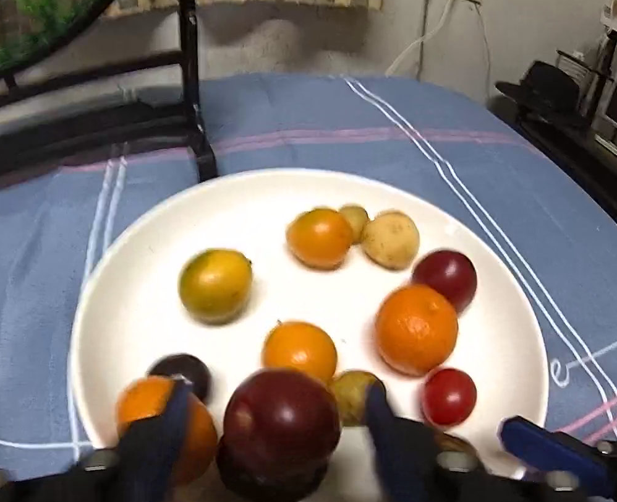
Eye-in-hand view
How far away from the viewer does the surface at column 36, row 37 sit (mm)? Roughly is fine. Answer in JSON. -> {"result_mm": 228}
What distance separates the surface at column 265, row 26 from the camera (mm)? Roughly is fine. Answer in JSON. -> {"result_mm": 866}
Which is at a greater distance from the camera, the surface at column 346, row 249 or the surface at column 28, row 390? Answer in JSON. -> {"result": "surface at column 346, row 249"}
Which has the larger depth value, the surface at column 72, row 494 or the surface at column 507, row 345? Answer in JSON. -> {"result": "surface at column 507, row 345"}
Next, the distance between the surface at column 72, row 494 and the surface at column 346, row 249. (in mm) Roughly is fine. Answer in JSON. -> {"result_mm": 205}
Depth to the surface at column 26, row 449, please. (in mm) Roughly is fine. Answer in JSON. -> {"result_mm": 135}
